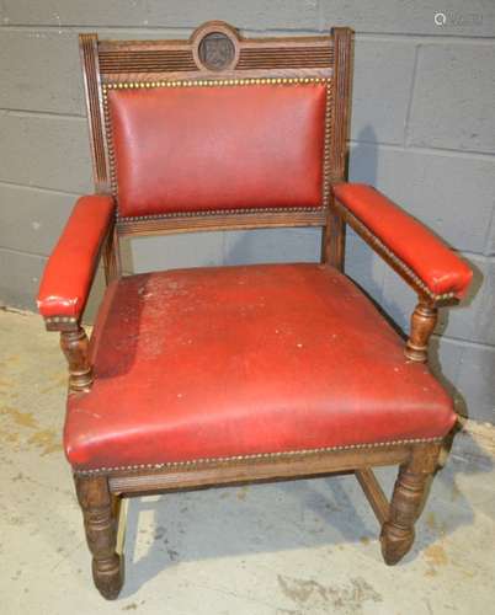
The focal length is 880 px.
Next: overall length of the red leather seat cushion at (246, 368). Report lengths in cm. Reply in plain English.
Answer:
Looks like 62 cm.
In terms of distance to the camera, which is greater: the red leather seat cushion at (246, 368) or the carved roundel medallion at (216, 47)? Reply in plain English.
Answer:
The carved roundel medallion is deeper.
From the image, estimate how long the red leather backrest at (217, 146) really is. Report lengths in cm. Reply in plain English.
Answer:
close to 43 cm
Tell me the width of the chair at (240, 322) in the real world. Report lengths in cm. Reply in plain English.
Answer:
Roughly 77 cm.
The chair backrest at (218, 128) less wide than 110 cm? (yes/no)
Answer:
Yes
Jaw opening for the carved roundel medallion at (216, 47)? Report lengths in cm. Reply in plain English.
Answer:
About 10 cm, judging by the image.
